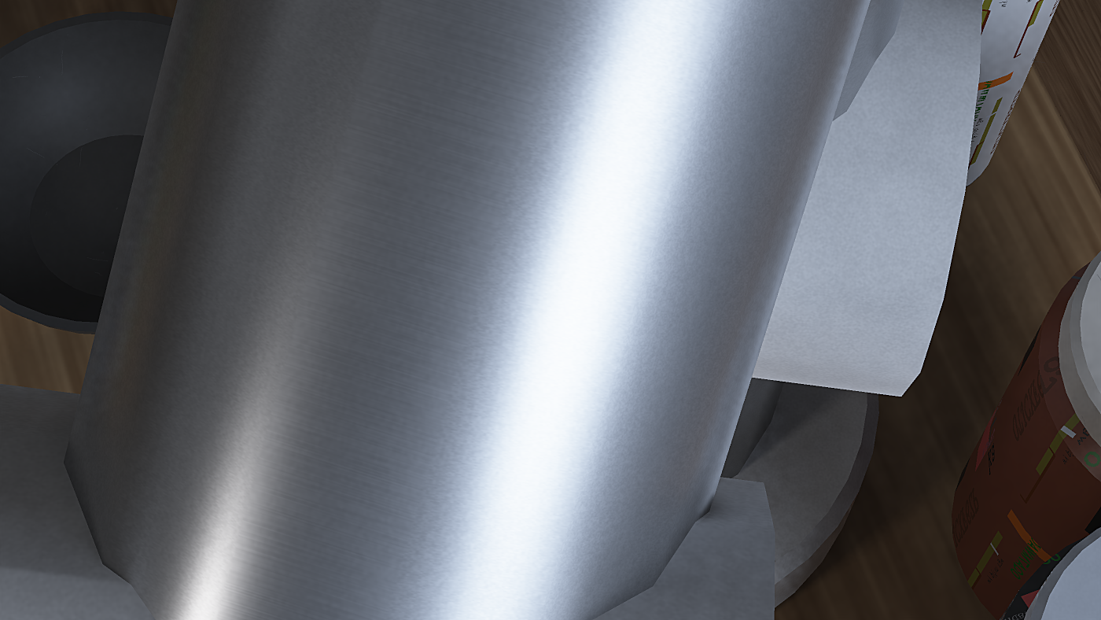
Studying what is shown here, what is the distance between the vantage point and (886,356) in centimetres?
50.1

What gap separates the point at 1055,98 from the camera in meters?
1.624

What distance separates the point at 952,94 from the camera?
47.7 cm

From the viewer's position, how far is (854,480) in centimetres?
63.9

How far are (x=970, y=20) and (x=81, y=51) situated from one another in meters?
0.314

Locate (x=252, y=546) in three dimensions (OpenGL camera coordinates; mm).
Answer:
(-34, -27, -269)

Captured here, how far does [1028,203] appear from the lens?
0.721 metres

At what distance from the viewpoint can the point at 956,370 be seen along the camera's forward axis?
693 millimetres

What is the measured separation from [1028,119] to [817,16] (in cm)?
48.0

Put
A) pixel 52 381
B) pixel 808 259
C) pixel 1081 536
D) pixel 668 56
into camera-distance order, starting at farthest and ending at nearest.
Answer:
pixel 52 381 > pixel 1081 536 > pixel 808 259 > pixel 668 56

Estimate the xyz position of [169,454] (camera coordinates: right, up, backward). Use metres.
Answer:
(-0.045, -0.017, -0.275)

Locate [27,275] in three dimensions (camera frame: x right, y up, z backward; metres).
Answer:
(-0.153, 0.010, -0.681)

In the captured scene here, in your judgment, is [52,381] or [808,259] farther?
[52,381]

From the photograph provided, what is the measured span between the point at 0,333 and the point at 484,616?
0.439m

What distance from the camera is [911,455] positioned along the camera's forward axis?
680 mm

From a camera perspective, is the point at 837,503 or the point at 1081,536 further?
the point at 837,503

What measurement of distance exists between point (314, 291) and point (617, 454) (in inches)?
1.61

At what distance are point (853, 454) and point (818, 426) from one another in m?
0.012

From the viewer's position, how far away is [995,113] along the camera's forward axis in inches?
26.67

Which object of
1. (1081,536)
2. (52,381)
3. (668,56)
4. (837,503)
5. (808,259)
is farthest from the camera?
(52,381)

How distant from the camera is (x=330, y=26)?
0.259 m

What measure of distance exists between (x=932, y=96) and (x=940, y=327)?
231mm

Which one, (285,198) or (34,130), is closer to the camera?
(285,198)
